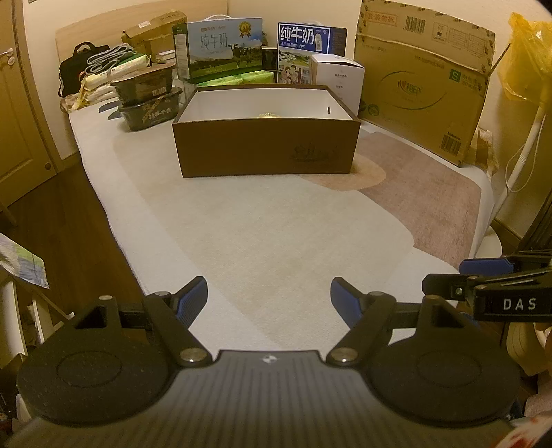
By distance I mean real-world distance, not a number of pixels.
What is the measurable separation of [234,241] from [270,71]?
2.494 ft

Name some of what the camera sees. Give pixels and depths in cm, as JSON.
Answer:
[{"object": "brown cardboard box", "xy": [265, 148], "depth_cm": 45.9}, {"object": "black bag", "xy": [74, 73], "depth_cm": 100.3}, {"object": "large cardboard carton", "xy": [424, 76], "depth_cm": 51.0}, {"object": "white box", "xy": [339, 81], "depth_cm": 60.0}, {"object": "bed", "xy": [276, 234], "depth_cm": 39.2}]

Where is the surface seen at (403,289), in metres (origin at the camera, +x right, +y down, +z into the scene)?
(0.189, 0.100, 0.318)

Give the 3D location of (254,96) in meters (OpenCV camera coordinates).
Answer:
(-0.038, -0.315, 0.612)

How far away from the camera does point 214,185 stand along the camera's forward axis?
1.566 feet

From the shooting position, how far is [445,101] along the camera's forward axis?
0.503 metres

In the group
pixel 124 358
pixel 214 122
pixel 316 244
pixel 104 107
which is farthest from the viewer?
pixel 104 107

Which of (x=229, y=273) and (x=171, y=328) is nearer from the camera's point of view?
(x=171, y=328)

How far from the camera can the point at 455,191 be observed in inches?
19.02

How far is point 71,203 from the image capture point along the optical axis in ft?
3.805

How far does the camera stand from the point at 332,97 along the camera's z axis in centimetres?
56.6

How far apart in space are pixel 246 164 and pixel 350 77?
1.290 ft

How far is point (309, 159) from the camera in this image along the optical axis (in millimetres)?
482

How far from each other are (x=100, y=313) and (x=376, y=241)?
386 mm

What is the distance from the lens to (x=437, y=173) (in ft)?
1.752

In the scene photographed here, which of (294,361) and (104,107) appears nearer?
(294,361)

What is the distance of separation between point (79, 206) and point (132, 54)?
2.810 feet

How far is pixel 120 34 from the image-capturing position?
113.3 cm
